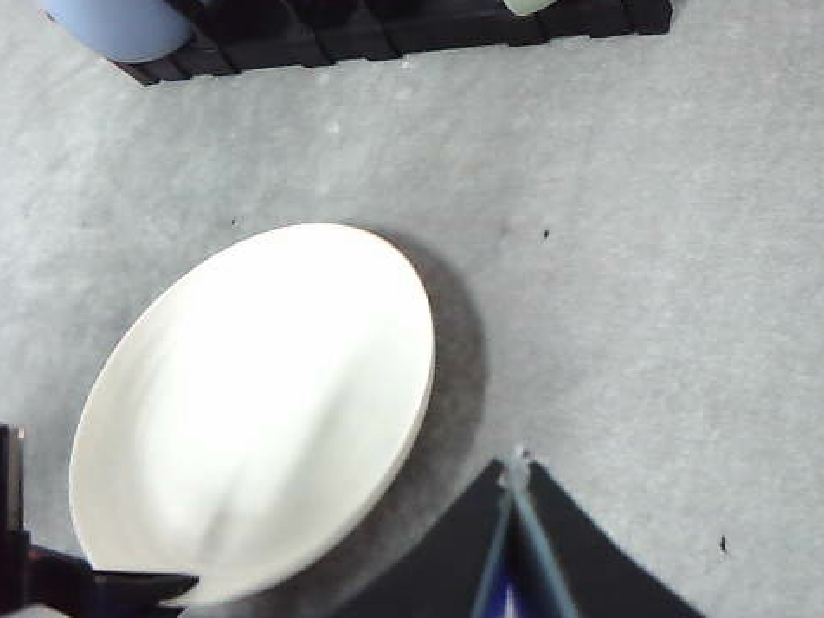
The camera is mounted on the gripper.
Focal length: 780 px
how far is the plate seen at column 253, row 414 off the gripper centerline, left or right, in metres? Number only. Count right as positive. -0.146
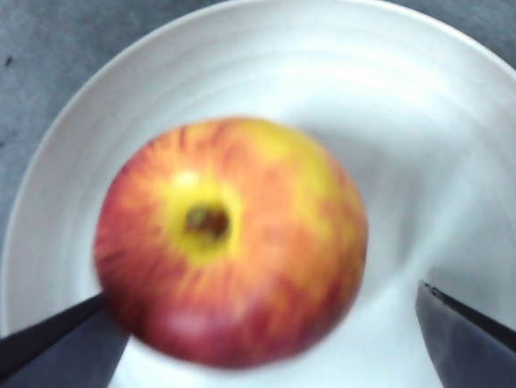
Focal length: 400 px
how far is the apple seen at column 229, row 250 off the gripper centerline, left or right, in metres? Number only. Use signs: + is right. -0.014
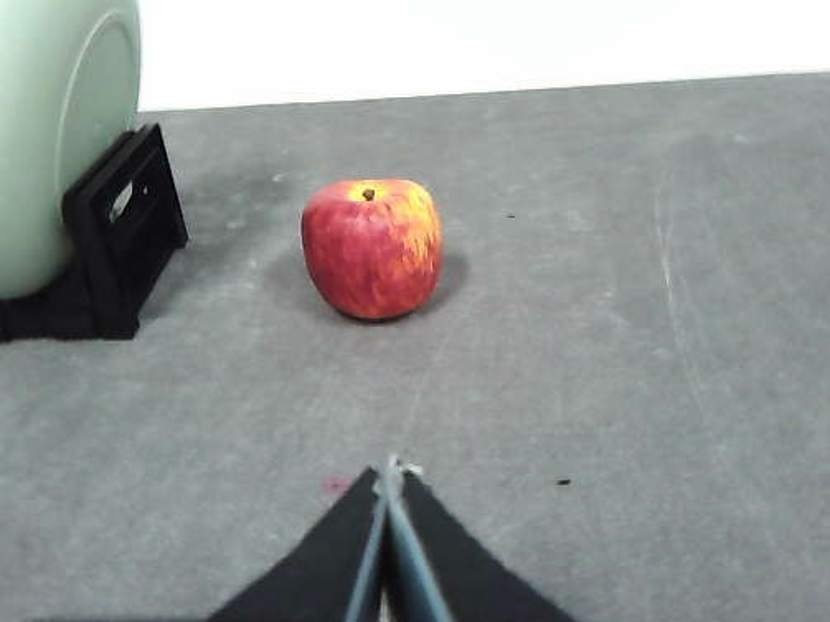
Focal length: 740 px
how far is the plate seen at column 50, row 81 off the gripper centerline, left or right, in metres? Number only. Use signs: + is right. -0.149
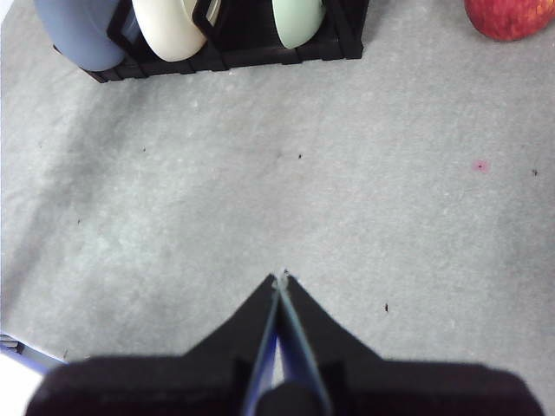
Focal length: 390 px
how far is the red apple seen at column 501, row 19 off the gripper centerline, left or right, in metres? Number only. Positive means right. 0.168
